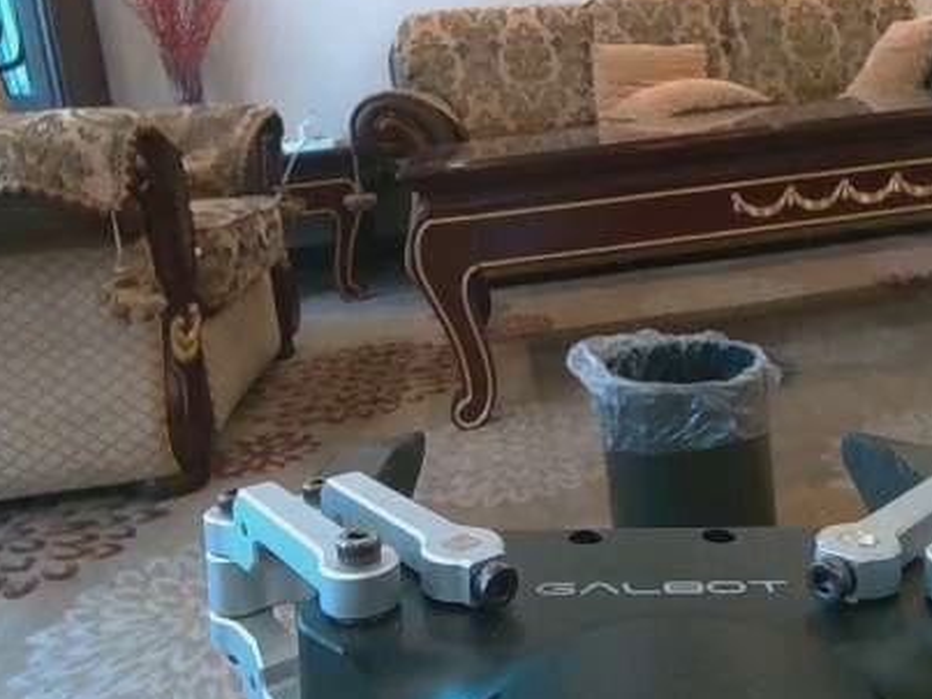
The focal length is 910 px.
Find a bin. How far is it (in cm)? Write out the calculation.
Pixel: (674, 424)
Edges: (600, 429), (768, 429)
Apparent size = 768 − 600 = 168 px
Physical size ≈ 20.5 cm
Distance from the camera = focal length × physical size / apparent size = 910 × 20.5 / 168 = 111.0 cm
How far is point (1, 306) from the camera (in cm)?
145.4
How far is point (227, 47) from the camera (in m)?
3.620
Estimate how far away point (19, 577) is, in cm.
134.0
